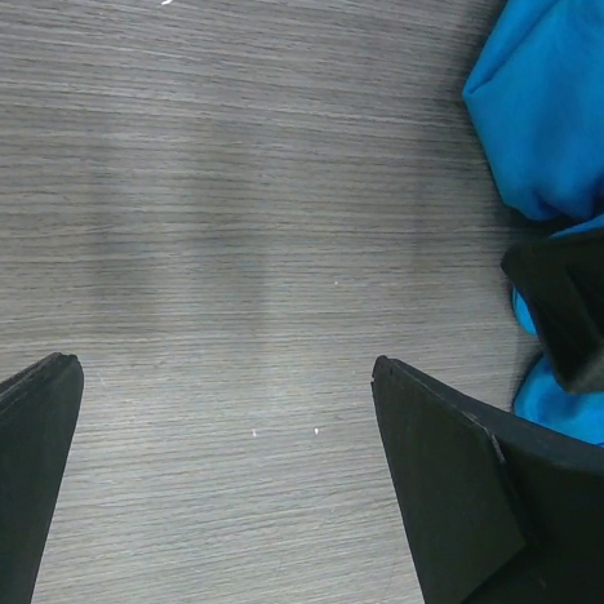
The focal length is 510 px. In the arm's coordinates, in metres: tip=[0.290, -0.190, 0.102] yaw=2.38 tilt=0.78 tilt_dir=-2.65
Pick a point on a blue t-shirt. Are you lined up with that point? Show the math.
Blue t-shirt: at (560, 109)
Where the gripper would land if lowered straight down: (171, 319)
Gap right in the picture ≈ 0.178 m
Gap up in the picture ≈ 0.098 m
Picture right, in the arm's axes = (cos(yaw), sin(yaw)) = (cos(2.38), sin(2.38)) = (-0.724, 0.690)
Picture up, in the arm's axes = (-sin(yaw), cos(yaw)) = (-0.690, -0.724)
Move = gap right × picture right + gap up × picture up = 0.178 × (-0.724, 0.690) + 0.098 × (-0.690, -0.724) = (-0.196, 0.052) m
New position = tip + move = (0.290, -0.190) + (-0.196, 0.052) = (0.094, -0.138) m
Length of the move = √((-0.196)² + 0.052²) = 0.203 m
Lined up (within 0.02 m)? 0.203 ≥ 0.02, so no
